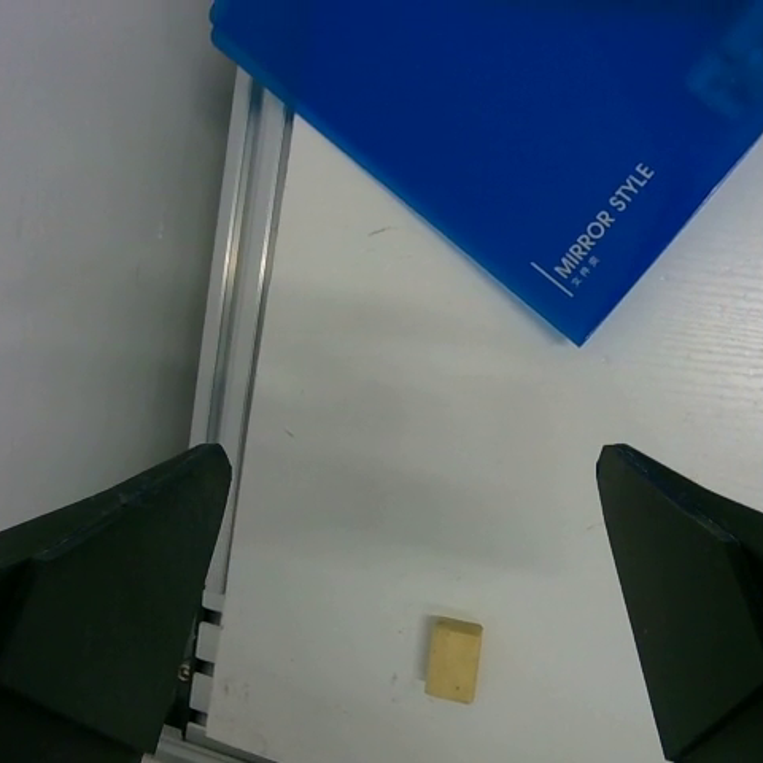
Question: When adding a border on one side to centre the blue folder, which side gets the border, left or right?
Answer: right

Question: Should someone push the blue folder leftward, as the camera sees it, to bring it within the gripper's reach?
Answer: yes

